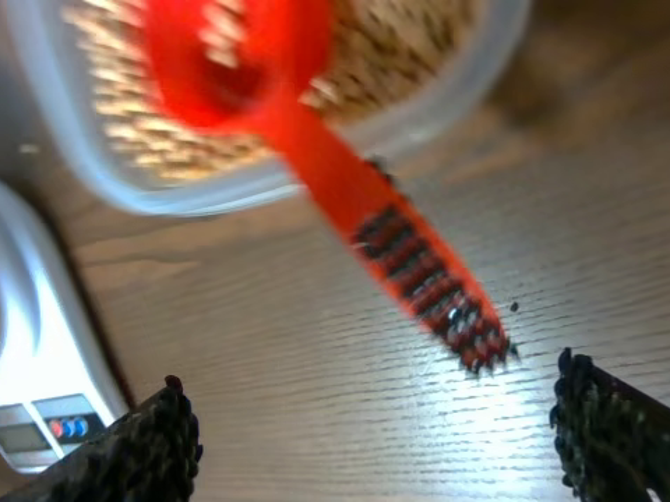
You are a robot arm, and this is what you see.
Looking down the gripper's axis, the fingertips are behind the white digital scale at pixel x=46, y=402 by 159 millimeters.
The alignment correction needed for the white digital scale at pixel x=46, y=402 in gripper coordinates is 212 millimeters to the left and 149 millimeters down.
